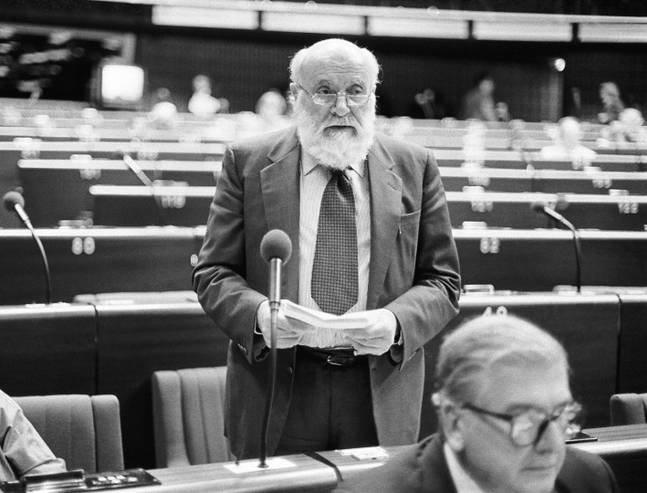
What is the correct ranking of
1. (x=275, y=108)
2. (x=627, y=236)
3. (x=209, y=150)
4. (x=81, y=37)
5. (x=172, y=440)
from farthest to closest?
(x=81, y=37) → (x=275, y=108) → (x=209, y=150) → (x=627, y=236) → (x=172, y=440)

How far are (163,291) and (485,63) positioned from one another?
39.1ft

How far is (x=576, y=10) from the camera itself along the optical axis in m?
13.3

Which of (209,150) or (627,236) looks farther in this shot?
(209,150)

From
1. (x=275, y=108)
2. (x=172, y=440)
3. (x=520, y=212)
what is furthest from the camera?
(x=275, y=108)

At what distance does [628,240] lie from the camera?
433 cm

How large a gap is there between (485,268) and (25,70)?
10716 mm

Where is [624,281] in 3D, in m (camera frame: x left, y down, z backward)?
(-1.49, 0.17, -4.41)

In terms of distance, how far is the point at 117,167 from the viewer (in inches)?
229

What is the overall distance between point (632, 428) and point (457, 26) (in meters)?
12.1

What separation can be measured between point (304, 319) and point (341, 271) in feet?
0.82

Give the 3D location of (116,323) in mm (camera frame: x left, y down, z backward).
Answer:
(605, 225, -2596)

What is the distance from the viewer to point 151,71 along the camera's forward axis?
1345cm

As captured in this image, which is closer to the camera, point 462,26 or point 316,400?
point 316,400

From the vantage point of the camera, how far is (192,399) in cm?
252

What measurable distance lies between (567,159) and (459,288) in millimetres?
6126

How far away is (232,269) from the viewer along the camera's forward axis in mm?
1854

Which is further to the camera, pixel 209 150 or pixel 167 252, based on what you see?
pixel 209 150

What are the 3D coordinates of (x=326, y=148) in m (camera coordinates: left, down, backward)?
(-0.01, -0.20, -1.81)

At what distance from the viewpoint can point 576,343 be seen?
9.89 ft

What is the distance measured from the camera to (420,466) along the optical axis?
3.23 feet

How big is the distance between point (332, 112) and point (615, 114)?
9317mm

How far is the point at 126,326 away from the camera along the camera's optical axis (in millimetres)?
2611
